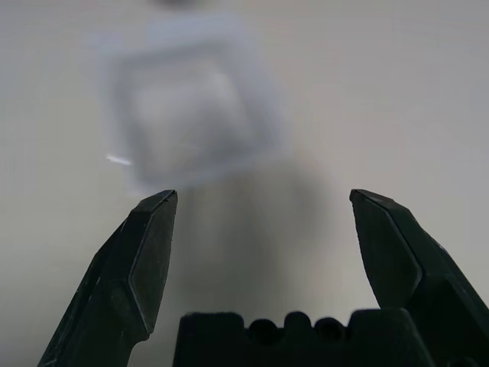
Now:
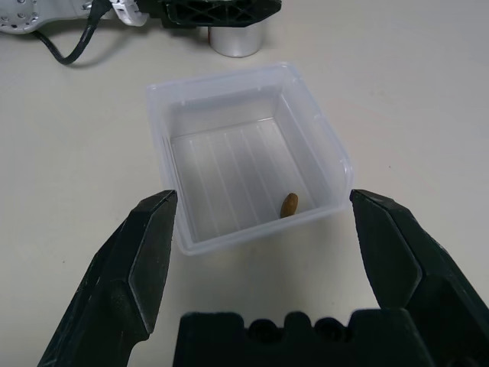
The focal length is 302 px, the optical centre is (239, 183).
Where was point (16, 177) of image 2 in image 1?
out of view
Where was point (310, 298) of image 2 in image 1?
[275, 233]
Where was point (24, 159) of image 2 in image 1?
out of view
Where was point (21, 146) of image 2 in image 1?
out of view
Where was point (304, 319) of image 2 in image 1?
on the gripper
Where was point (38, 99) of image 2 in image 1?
out of view
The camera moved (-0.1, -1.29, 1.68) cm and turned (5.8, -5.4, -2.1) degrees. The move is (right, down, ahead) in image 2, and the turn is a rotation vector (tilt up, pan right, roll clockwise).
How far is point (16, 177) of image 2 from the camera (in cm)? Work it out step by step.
Match in image 1: out of view, so can't triangulate
Estimated depth ≈ 21.1 cm
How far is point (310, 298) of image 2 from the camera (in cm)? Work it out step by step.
Match in image 1: (275, 233)
Lens distortion: small
Without the rotation = (275, 233) rotated by (-5.8, 5.4, 2.1) degrees = (303, 268)
Disparity in y = 268 - 298 = -30 px
Pixels from centre = 268 - 183 = 85 px
Depth = (focal length · move down - pixels from centre · move ahead) / disparity = (302 · (-1.29) - 85 · 1.68) / (-30) = (-389.58 - 142.8) / (-30) = -532.38 / (-30) = 17.7 cm
